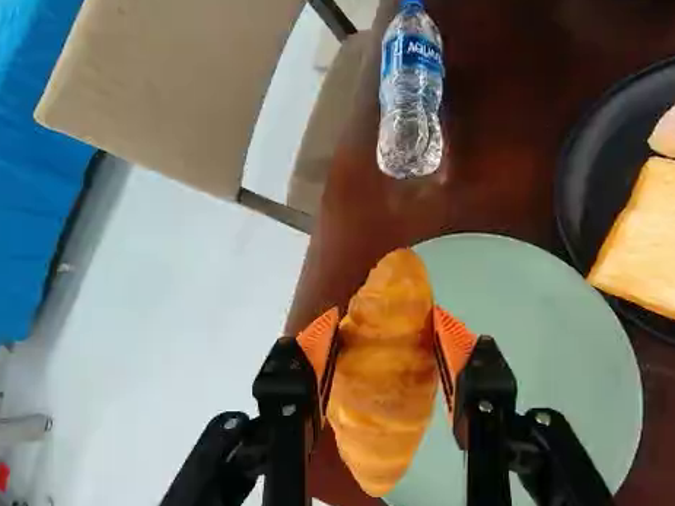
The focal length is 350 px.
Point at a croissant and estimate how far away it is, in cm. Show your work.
Pixel: (387, 378)
Opposite edges: (337, 364), (436, 380)
Span in the image = √((436 - 337)² + (380 - 364)²) = 100 px
Real span ≈ 4.6 cm
Depth = focal length × real span / span in the image = 350 × 4.6 / 100 = 16.1 cm
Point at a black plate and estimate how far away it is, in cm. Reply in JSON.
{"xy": [607, 149], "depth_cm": 31.3}
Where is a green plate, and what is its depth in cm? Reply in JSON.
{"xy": [562, 339], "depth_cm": 29.0}
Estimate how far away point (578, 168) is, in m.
0.32
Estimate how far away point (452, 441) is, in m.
0.31
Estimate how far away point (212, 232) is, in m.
1.39
